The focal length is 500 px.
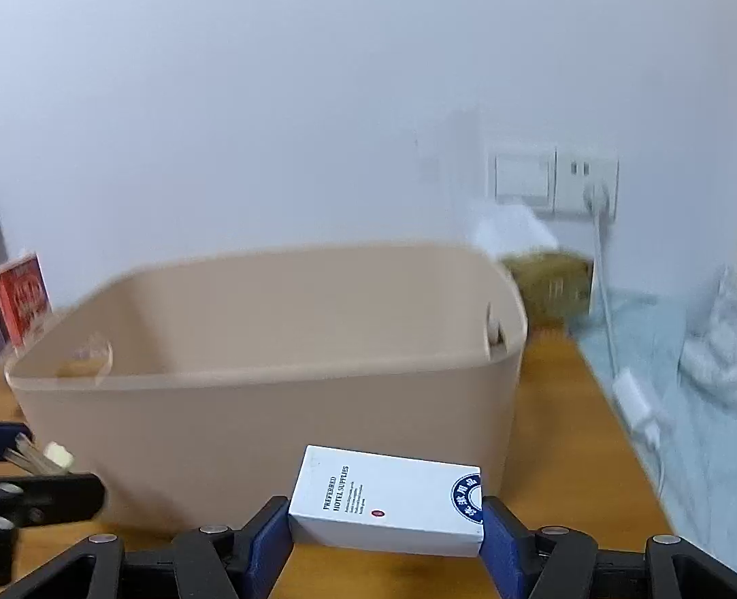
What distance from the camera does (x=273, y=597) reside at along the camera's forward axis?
228 millimetres

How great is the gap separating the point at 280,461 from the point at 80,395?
0.345 ft

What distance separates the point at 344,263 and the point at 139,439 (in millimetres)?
218

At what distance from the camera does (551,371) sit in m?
0.428

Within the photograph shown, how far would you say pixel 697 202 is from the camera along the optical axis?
59.5 centimetres

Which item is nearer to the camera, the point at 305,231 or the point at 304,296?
the point at 304,296

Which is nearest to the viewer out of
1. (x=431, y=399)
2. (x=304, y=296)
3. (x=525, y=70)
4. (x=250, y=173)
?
(x=431, y=399)

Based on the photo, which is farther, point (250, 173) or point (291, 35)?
point (250, 173)

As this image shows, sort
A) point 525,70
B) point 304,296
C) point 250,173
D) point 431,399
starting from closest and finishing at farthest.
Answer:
point 431,399
point 304,296
point 525,70
point 250,173

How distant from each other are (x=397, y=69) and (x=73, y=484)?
1.903ft

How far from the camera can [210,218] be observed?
68.1 cm

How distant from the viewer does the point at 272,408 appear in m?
0.213

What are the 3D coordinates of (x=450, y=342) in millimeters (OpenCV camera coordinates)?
(65, 34, 401)

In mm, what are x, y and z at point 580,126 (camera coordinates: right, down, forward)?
(264, -232, 586)

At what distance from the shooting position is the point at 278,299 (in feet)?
1.349

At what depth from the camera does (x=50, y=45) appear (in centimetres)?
59.5

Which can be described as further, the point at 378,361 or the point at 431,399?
the point at 378,361

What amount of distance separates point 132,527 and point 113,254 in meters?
0.555

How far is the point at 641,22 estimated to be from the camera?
52.1 cm

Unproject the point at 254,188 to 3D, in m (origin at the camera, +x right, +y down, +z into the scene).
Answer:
(-0.151, -0.152, 0.662)

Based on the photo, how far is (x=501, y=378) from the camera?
217mm

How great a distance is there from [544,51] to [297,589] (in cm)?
62.4

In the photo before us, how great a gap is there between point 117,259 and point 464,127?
0.533 m
